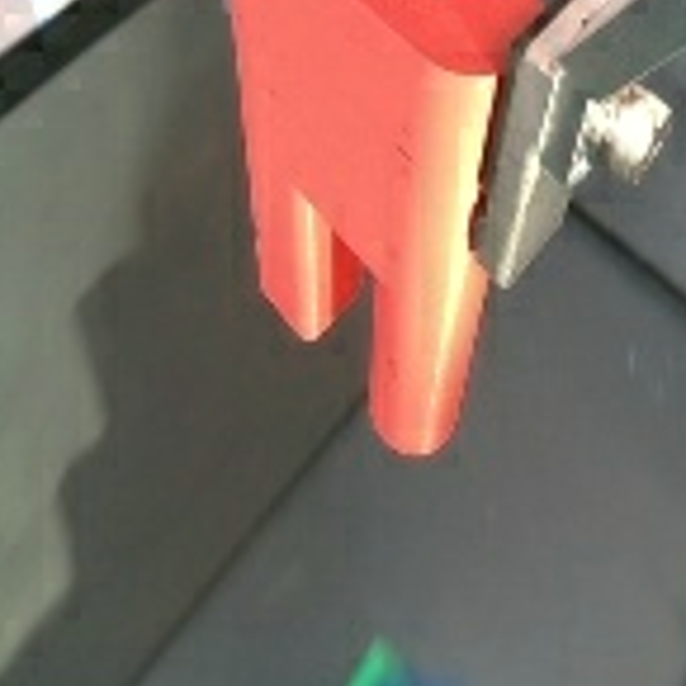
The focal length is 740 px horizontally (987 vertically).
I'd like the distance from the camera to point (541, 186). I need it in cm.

approximately 11.7 centimetres

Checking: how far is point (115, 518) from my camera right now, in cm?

approximately 37.4 centimetres

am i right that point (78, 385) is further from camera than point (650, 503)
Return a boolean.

false

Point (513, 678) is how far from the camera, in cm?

approximately 39.6 centimetres

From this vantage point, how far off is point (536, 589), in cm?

approximately 41.5 centimetres

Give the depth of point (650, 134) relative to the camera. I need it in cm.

approximately 10.4 centimetres

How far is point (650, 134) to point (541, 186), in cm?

approximately 1.8 centimetres

